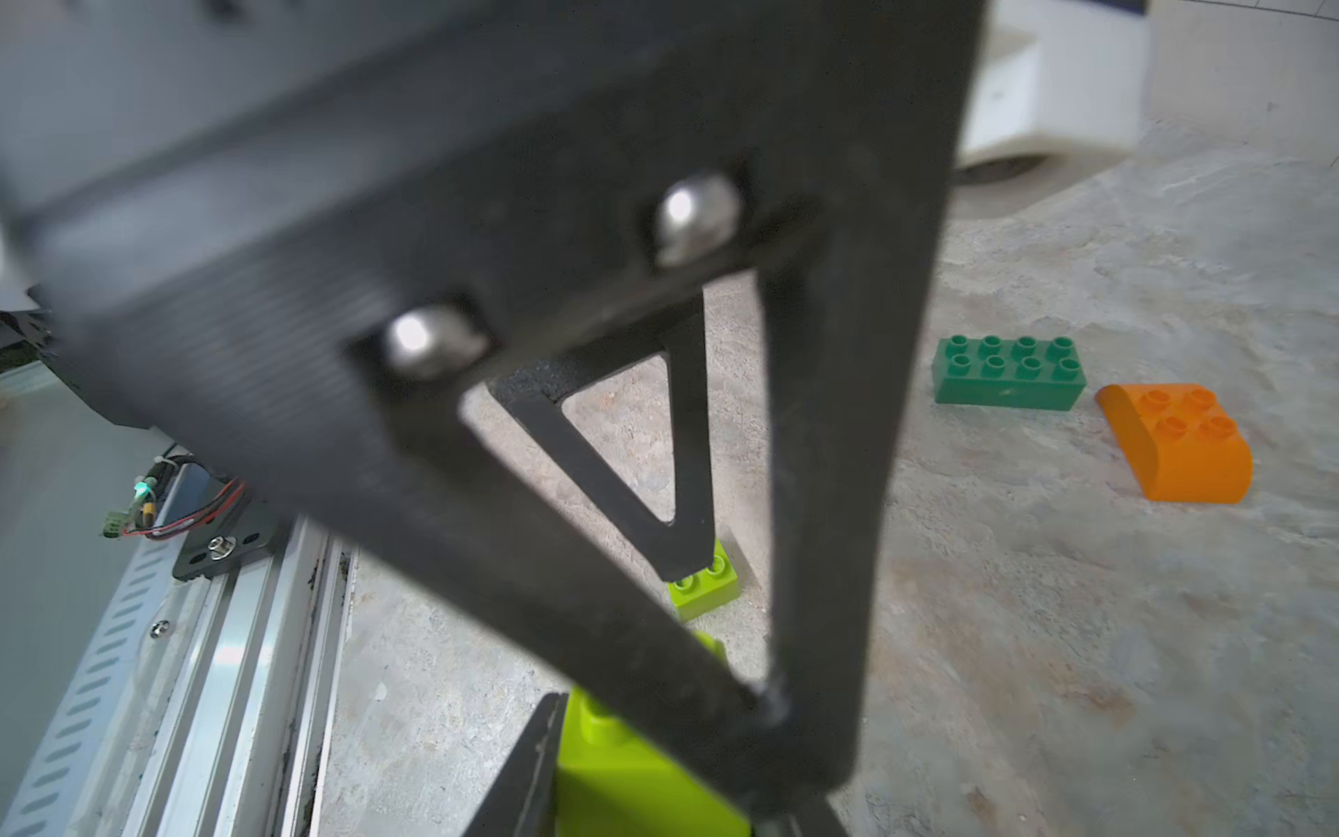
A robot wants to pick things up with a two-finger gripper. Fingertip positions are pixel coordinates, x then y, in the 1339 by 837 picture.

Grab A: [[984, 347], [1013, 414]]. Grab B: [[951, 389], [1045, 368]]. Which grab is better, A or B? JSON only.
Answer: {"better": "A", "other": "too_narrow"}

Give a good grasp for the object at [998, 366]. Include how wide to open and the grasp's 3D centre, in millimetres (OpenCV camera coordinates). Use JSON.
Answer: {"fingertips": [[993, 428], [1013, 335]], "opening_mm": 76, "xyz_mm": [203, -34, 268]}

